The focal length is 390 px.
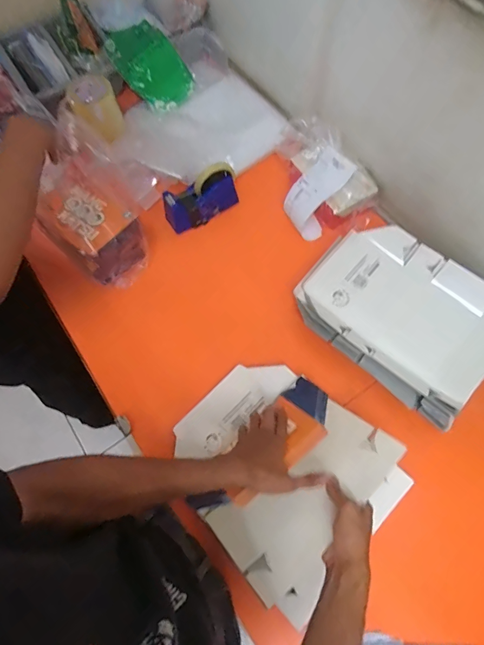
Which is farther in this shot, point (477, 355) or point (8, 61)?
point (8, 61)

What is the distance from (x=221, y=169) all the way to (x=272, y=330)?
399 mm

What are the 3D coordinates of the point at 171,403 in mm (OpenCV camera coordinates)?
(-184, 211, 1005)

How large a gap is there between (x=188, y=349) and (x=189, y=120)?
1.876ft

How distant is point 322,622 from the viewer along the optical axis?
1.439ft

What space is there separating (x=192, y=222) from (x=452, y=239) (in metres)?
0.542

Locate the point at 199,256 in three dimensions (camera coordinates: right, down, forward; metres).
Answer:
(-0.097, -0.150, 0.877)

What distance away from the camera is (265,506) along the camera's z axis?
0.585 metres

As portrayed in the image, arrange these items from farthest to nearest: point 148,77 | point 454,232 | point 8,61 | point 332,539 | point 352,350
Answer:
point 8,61, point 148,77, point 454,232, point 352,350, point 332,539

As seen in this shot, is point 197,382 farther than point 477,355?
Yes

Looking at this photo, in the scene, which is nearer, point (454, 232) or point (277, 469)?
point (277, 469)

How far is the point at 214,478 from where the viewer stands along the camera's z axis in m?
0.481

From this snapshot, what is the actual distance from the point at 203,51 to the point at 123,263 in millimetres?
713

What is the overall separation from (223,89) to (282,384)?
73.3 centimetres

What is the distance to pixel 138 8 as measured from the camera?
3.500 ft

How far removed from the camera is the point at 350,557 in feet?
1.593

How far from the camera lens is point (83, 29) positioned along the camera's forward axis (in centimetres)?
106.7

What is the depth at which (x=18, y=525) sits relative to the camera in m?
0.307

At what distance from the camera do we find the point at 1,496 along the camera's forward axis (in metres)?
0.318

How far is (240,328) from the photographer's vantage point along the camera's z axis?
978mm

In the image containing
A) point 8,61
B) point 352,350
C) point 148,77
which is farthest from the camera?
point 8,61

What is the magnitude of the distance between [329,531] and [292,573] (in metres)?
0.072

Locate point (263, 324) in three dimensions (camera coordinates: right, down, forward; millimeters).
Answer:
(56, 6, 976)
